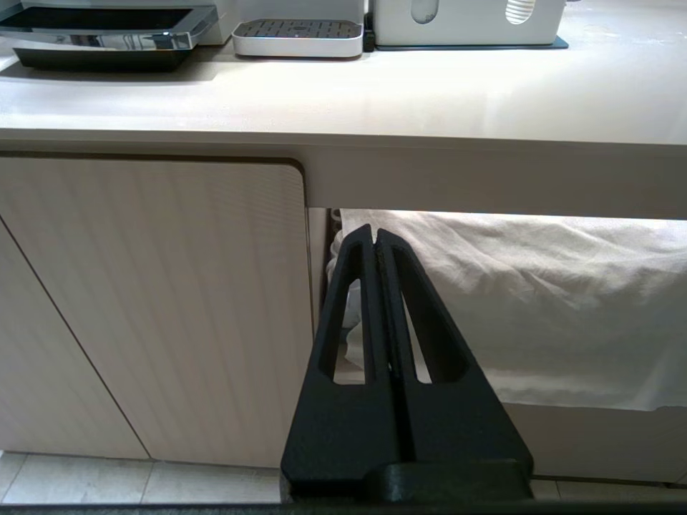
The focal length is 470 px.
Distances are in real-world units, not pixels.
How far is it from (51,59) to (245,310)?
0.441 meters

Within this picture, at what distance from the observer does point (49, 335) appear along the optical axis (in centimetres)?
78.6

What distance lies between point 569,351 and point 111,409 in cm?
91.3

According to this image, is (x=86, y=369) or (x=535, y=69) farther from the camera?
(x=86, y=369)

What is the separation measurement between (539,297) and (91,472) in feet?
3.644

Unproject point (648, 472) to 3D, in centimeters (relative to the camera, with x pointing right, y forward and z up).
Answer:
(68.8, 105.3, -48.6)

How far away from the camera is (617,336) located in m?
0.831

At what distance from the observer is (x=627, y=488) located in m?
1.100

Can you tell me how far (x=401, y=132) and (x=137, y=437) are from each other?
36.45 inches

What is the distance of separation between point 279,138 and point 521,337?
0.585 metres

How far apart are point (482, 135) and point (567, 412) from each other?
634mm

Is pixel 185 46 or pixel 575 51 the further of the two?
pixel 575 51

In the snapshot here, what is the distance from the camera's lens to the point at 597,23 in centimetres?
81.7

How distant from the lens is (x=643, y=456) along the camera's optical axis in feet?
3.286

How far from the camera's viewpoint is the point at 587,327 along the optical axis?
2.723ft

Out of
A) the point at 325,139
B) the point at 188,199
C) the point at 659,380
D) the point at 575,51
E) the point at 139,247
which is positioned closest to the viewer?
the point at 325,139

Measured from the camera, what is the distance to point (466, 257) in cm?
84.0

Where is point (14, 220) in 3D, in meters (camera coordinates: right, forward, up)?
(-0.435, 0.605, 0.049)

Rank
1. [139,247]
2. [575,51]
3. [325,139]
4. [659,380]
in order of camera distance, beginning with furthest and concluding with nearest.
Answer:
1. [659,380]
2. [575,51]
3. [139,247]
4. [325,139]

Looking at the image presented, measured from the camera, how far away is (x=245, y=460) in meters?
1.080

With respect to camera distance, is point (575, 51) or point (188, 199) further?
point (575, 51)

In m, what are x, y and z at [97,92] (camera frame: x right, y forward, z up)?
(-0.315, 0.590, 0.211)

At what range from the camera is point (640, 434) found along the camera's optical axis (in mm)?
935
